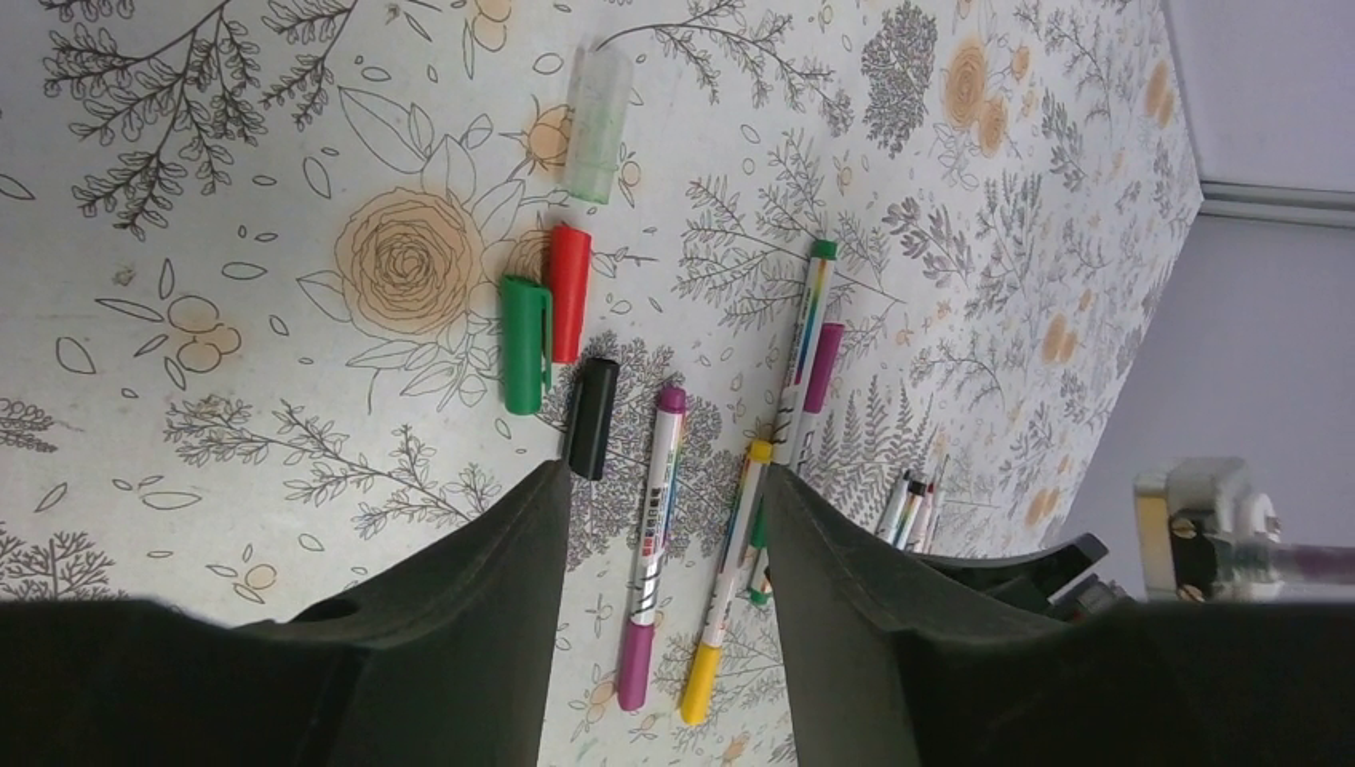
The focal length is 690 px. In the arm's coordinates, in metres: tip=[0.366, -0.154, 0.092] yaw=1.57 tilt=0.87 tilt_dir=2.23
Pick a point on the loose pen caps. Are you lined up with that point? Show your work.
Loose pen caps: at (524, 344)
Going straight down, the gripper lands at: (482, 375)
Gap right in the image: about 0.010 m
Gap up in the image: about 0.011 m
Image right, in the arm's axes = (cos(yaw), sin(yaw)) = (cos(1.57), sin(1.57)) = (0.001, 1.000)
Image up, in the arm's axes = (-sin(yaw), cos(yaw)) = (-1.000, 0.001)
Move = gap right * image right + gap up * image up = 0.010 * (0.001, 1.000) + 0.011 * (-1.000, 0.001) = (-0.011, 0.010) m
New position = tip + move = (0.366, -0.154) + (-0.011, 0.010) = (0.355, -0.144) m
Length of the move = sqrt((-0.011)^2 + 0.010^2) = 0.015 m
Lined up (within 0.02 m)? 0.015 < 0.02, so yes
